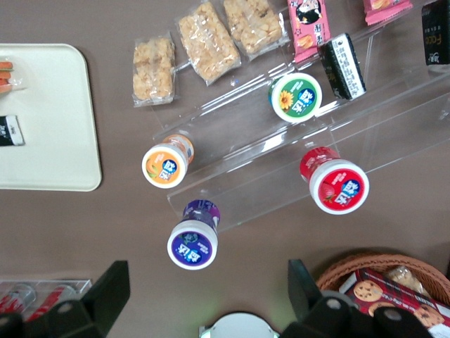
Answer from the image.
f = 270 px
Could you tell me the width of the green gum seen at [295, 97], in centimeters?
5.6 centimeters.
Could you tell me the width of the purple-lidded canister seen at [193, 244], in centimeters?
5.1 centimeters.
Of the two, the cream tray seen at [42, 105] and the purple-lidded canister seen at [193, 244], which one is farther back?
The cream tray.
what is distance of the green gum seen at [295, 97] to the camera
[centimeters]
30.2 centimeters.
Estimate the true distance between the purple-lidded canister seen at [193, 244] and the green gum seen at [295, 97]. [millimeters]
198 millimeters.
